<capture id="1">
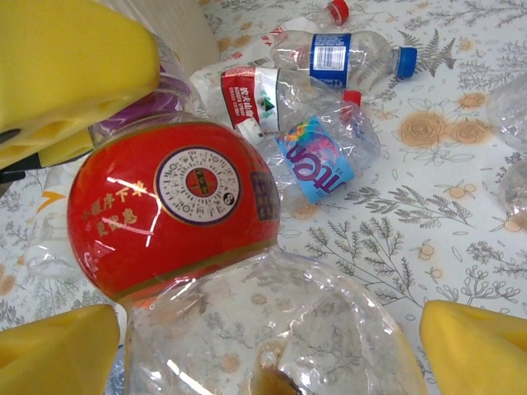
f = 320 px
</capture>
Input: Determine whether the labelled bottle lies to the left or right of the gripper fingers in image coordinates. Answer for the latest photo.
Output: right
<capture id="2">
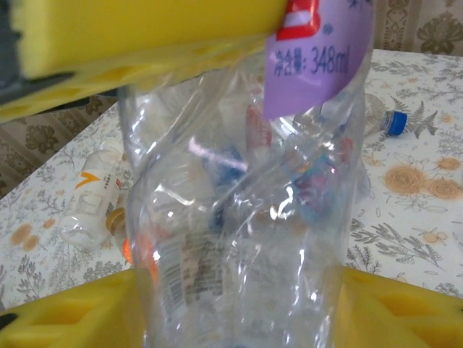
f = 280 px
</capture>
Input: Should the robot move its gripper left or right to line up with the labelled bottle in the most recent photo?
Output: left
